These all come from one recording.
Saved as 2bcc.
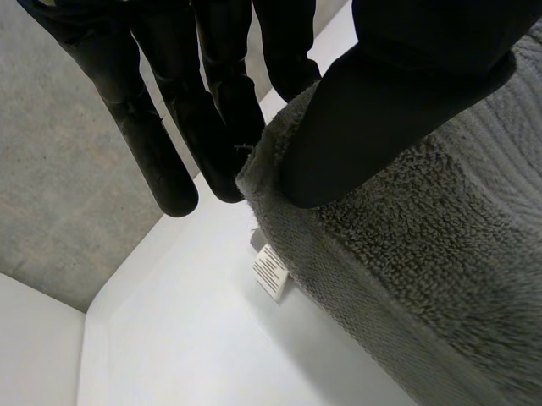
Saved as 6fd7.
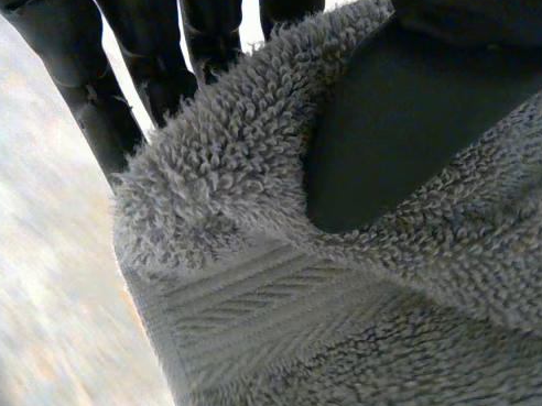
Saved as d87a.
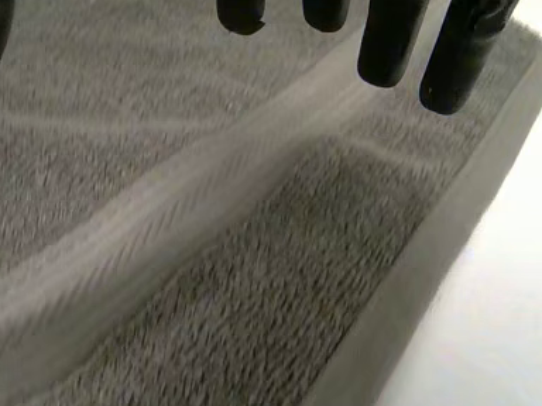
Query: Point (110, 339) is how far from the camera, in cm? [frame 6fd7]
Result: roughly 60 cm
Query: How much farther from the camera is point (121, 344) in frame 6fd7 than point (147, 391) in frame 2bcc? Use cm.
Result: 27 cm
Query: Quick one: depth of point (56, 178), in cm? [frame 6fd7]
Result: roughly 70 cm
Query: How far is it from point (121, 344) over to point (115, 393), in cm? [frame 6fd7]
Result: roughly 7 cm
